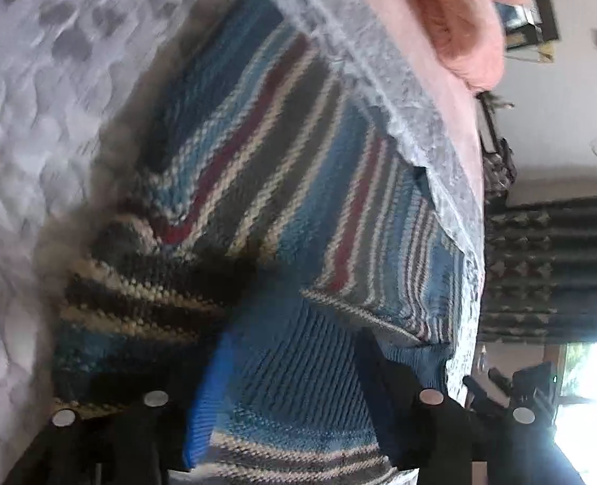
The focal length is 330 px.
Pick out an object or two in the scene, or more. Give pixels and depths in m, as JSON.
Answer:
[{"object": "striped knitted sweater", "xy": [272, 189], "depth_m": 0.175}]

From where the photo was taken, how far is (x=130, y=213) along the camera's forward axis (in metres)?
0.122

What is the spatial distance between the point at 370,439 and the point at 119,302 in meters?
0.256

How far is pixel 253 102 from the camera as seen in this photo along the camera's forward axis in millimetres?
166

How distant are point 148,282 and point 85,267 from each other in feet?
0.094

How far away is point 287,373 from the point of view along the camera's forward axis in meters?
0.188

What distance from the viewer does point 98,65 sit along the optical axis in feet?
0.378

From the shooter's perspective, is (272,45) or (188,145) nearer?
(188,145)

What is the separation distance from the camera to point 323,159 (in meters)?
0.209

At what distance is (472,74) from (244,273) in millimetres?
832

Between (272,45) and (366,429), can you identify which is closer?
(272,45)

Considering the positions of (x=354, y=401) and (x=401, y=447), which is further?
(x=354, y=401)

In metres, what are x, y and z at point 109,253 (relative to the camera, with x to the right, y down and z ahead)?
(-0.076, 0.004, 0.115)

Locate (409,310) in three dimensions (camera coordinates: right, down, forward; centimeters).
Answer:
(10.9, 6.6, 30.0)

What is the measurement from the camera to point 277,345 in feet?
0.604

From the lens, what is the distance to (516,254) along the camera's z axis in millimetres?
2197

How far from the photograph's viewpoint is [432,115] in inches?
19.83

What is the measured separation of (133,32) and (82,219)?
3.99 inches
